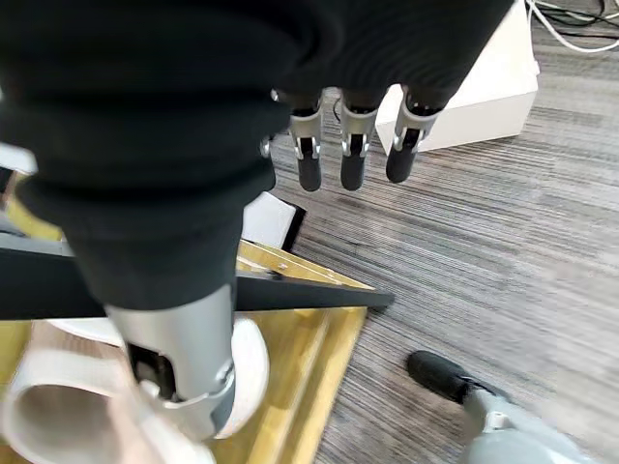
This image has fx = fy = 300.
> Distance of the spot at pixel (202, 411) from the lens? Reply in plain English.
The camera is 9.0 cm from the spot at pixel (202, 411).
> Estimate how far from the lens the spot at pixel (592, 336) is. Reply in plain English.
The camera is 47.1 cm from the spot at pixel (592, 336).
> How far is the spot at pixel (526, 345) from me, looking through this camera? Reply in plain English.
The depth is 50.4 cm.
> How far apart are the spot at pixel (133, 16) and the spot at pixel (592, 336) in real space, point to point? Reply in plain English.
67.5 cm
